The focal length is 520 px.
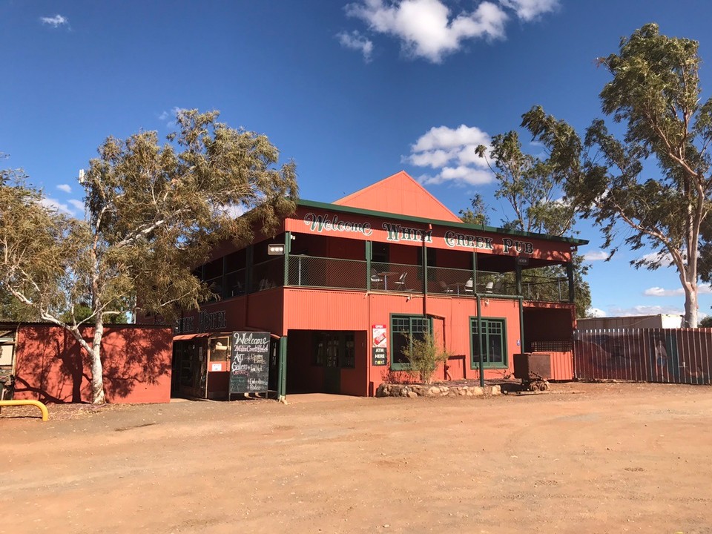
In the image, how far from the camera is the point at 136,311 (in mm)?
16875

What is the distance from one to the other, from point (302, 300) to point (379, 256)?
5596 mm

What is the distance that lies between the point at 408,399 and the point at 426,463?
8384 millimetres

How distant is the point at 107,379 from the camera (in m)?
15.8

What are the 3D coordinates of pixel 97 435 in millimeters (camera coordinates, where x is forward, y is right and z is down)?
(10359, -5106, 3333)

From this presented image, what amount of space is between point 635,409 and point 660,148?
15823 mm

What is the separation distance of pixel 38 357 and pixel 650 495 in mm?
15289

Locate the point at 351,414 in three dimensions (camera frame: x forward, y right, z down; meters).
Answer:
(12.96, -0.10, 3.66)

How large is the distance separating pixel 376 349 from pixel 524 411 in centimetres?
614

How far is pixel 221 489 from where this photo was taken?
6395 mm

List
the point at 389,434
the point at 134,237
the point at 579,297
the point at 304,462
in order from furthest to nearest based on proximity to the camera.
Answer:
the point at 579,297 > the point at 134,237 > the point at 389,434 > the point at 304,462

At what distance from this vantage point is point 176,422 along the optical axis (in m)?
12.1

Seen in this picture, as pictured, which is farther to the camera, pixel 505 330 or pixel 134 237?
pixel 505 330

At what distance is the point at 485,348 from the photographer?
20281mm

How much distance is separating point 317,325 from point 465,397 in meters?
5.21

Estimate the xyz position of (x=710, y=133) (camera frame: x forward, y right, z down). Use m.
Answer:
(23.55, 15.94, -5.98)

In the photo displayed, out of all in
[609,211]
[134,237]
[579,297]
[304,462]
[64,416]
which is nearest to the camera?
[304,462]

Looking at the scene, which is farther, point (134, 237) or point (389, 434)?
point (134, 237)

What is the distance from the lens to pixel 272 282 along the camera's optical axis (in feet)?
61.6

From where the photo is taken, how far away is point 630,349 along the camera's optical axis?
20797 mm

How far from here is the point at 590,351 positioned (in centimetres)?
2217

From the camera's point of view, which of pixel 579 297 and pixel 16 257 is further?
pixel 579 297

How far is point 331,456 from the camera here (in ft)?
27.1
